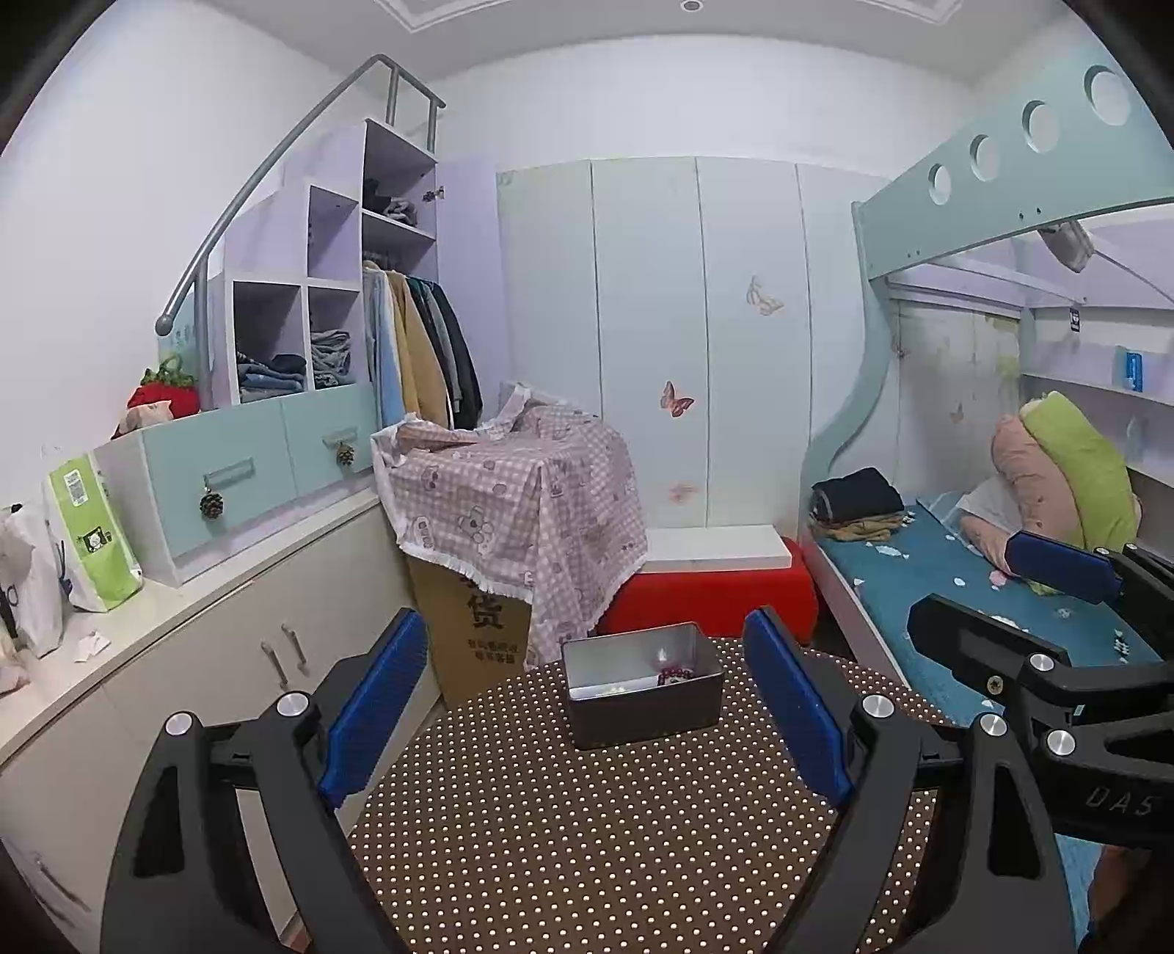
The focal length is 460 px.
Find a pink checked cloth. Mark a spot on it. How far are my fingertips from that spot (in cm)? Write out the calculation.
Where the fingertips would meet: at (587, 610), depth ≈ 13.1 cm
Pink checked cloth: at (514, 500), depth ≈ 99.4 cm
Forward = object depth - fingertip depth = 99.4 - 13.1 = 86.3 cm
Right of the fingertips ≈ -16.3 cm
Down from the fingertips ≈ -1.8 cm
Distance = sqrt(forward^2 + right^2 + down^2) = sqrt(86.3^2 + (-16.3)^2 + (-1.8)^2) = 87.8 cm
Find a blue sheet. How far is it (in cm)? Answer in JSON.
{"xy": [954, 580], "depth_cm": 100.0}
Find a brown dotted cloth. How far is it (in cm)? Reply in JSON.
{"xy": [588, 845], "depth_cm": 27.2}
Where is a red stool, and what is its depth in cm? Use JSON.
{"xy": [705, 595], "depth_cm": 145.1}
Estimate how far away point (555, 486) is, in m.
1.04
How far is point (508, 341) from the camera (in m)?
1.65
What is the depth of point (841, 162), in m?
1.22
